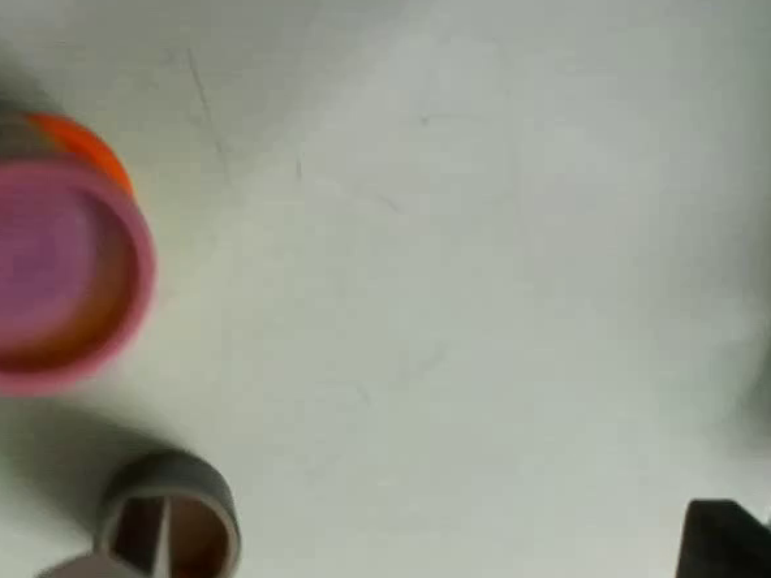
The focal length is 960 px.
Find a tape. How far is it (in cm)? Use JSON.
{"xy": [175, 473], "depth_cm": 29.8}
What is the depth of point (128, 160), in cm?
28.4
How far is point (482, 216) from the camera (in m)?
0.298
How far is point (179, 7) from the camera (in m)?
0.273
